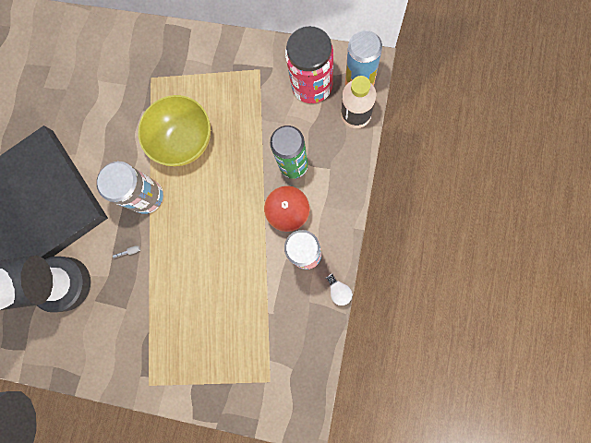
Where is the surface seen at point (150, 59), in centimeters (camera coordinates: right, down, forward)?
(-28.1, -31.5, 85.2)

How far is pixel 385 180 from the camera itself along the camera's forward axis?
5.607ft

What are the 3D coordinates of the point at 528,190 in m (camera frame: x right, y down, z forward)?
(0.883, -0.117, 1.663)

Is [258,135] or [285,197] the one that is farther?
[258,135]

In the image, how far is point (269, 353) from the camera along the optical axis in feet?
2.472

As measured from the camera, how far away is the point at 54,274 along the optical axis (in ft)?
2.390

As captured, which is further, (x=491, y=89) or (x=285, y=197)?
(x=491, y=89)

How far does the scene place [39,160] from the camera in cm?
80.6

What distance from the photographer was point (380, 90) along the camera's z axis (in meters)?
0.809

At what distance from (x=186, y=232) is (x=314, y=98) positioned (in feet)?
1.093

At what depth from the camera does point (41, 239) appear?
78.3cm

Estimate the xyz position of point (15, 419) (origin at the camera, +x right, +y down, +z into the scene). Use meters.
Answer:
(-0.265, 0.187, 0.415)

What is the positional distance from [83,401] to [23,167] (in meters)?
1.206

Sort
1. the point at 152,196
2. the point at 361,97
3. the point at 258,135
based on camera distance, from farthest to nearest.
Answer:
the point at 258,135 > the point at 152,196 > the point at 361,97

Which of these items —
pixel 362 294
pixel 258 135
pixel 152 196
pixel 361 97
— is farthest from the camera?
pixel 362 294

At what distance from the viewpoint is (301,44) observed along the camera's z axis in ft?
2.260

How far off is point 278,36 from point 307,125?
0.187 metres

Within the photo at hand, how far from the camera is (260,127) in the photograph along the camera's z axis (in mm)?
815

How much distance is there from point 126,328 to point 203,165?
32.1 centimetres

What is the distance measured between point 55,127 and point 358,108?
0.580m

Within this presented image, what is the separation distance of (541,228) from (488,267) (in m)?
0.249

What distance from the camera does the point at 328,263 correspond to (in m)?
0.769

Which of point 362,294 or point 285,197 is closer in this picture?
point 285,197
